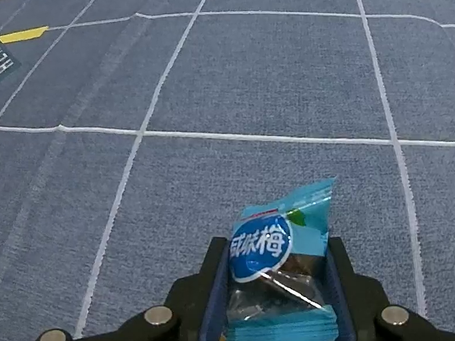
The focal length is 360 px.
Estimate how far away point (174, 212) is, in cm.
14.2
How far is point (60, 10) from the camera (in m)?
0.291
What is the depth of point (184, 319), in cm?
7.5
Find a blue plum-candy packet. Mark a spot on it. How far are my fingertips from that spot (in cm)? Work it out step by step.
Where the fingertips would meet: pixel (277, 252), depth ~ 12.9 cm
Blue plum-candy packet: pixel (276, 305), depth ~ 9.5 cm
Ahead = object depth - fingertip depth = 9.5 - 12.9 = -3.4 cm
Right of the fingertips ~ 0.0 cm
Down from the fingertips ~ 0.7 cm
Straight-line distance = sqrt(ahead**2 + right**2 + down**2) = sqrt((-3.4)**2 + 0.0**2 + 0.7**2) = 3.5 cm
